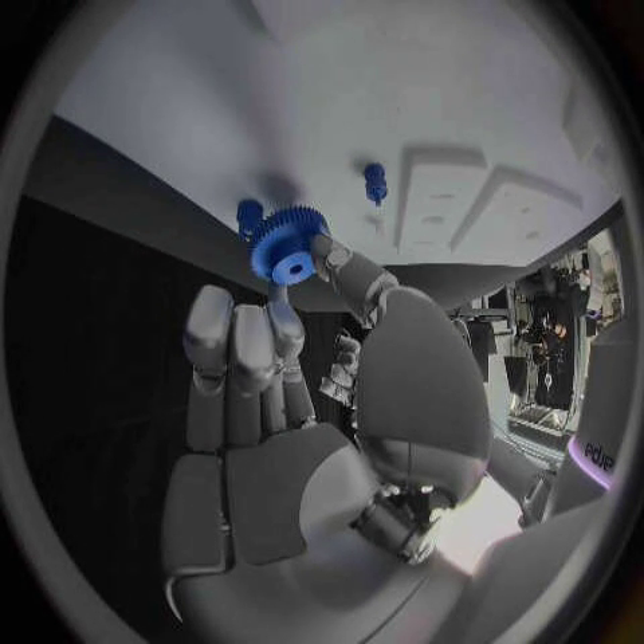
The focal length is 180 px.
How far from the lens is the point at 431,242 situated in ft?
0.535

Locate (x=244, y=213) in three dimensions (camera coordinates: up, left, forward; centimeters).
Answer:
(6.6, 5.6, 12.5)

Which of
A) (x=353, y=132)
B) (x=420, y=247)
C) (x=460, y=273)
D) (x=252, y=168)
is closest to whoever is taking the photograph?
(x=353, y=132)

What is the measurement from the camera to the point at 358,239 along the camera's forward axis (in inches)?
7.39

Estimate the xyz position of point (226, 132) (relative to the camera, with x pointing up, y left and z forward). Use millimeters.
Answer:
(83, 50, 71)

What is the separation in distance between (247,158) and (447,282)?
0.373 meters

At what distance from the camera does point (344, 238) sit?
0.187 m

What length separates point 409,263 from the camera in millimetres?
234

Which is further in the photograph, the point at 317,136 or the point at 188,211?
the point at 188,211

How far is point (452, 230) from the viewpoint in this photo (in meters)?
0.133

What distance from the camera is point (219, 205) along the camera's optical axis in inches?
5.17

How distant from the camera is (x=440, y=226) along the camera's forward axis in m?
0.132

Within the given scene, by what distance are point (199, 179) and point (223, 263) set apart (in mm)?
183

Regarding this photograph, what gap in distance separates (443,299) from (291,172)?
50.1 cm

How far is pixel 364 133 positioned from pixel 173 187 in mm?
139

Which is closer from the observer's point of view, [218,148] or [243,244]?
[218,148]

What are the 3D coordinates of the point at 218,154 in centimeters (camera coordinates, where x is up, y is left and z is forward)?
(8.3, 6.1, 8.4)

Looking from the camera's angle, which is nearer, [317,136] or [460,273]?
[317,136]

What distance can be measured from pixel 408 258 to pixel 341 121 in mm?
183

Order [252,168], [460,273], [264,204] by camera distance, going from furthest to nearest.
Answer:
[460,273] → [264,204] → [252,168]

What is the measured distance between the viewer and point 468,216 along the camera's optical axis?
109mm

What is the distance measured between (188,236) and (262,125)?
0.166 m

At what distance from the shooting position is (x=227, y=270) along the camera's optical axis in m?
0.301
